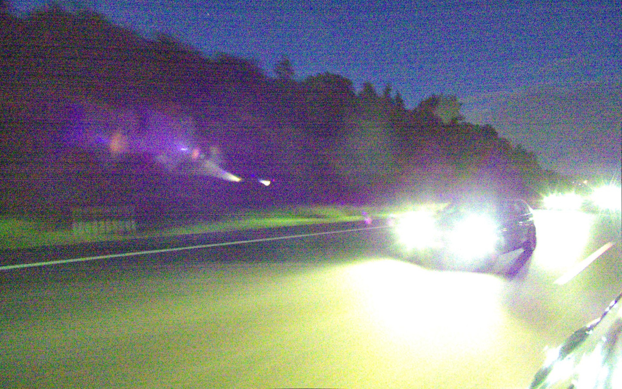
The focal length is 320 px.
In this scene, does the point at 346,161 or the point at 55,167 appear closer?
the point at 55,167

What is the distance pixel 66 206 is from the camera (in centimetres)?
1274

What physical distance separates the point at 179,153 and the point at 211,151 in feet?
5.92

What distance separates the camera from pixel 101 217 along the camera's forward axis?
12500mm

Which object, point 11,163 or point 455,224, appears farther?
point 11,163

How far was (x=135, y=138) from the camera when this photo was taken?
16593 millimetres

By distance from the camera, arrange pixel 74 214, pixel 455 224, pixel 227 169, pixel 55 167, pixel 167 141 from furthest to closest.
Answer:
1. pixel 227 169
2. pixel 167 141
3. pixel 55 167
4. pixel 74 214
5. pixel 455 224

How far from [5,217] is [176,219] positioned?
5.76m

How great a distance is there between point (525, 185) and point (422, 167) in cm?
2907

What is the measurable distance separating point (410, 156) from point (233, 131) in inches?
807

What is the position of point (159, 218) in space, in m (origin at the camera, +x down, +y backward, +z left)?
(1.10, -13.24, 6.06)

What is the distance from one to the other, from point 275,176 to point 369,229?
9886 mm

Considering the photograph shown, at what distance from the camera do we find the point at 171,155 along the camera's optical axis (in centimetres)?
1815

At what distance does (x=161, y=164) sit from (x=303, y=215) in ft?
26.2

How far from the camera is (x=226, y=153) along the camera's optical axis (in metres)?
20.1

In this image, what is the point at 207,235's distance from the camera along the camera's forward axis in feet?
36.9

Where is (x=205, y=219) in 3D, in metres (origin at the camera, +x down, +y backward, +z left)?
(1.25, -14.44, 4.56)

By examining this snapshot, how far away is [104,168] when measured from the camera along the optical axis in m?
15.0

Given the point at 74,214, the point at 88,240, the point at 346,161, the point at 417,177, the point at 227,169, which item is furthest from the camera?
the point at 417,177

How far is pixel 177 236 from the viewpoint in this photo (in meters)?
10.7

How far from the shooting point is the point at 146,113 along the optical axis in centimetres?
1886

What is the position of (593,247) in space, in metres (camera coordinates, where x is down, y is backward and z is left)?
(1.51, -8.92, -7.95)
